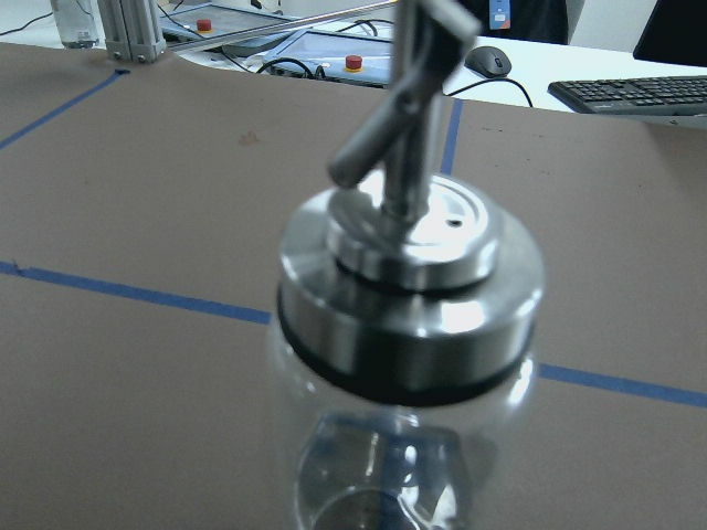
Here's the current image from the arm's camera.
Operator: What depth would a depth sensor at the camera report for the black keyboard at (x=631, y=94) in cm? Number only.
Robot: 89.0
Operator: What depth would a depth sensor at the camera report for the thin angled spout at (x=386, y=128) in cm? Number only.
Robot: 8.3
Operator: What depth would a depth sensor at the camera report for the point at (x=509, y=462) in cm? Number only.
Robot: 24.5
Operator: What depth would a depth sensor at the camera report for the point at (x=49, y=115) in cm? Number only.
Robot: 51.5
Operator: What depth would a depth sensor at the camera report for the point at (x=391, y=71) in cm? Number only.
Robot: 8.3
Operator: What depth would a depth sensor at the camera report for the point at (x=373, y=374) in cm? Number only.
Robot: 8.7
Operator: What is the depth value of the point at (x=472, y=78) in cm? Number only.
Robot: 96.6
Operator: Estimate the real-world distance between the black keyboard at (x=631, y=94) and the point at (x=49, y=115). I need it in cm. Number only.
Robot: 88.8
